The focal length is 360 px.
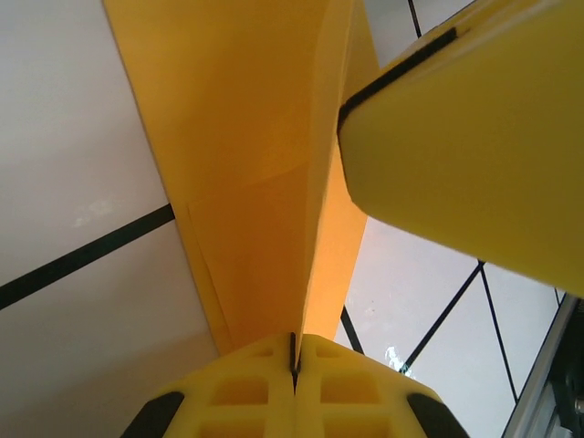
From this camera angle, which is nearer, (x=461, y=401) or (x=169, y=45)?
(x=169, y=45)

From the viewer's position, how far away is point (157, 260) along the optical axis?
3.42 inches

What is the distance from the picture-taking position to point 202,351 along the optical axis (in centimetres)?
9.4

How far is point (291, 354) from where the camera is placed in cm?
7.9

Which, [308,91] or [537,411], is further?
[537,411]

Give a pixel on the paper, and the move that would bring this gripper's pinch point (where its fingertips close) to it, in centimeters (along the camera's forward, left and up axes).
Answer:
(255, 182), offset (1.0, 1.1, 4.5)

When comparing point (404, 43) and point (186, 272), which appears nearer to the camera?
point (186, 272)

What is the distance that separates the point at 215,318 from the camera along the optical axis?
0.314 ft

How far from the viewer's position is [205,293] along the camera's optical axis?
9.4 centimetres

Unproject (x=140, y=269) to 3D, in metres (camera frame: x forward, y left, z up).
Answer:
(0.084, 0.035, -0.011)

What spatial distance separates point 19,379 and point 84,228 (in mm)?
31

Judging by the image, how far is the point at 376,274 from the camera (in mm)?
139

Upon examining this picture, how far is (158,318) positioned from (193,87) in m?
0.059

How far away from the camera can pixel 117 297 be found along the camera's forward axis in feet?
0.266

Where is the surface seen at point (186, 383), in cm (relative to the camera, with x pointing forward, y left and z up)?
(6.8, 2.0, -3.1)

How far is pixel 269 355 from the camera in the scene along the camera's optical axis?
7.9 centimetres

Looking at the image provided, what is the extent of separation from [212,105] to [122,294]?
0.052 meters

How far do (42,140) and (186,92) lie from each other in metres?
0.035
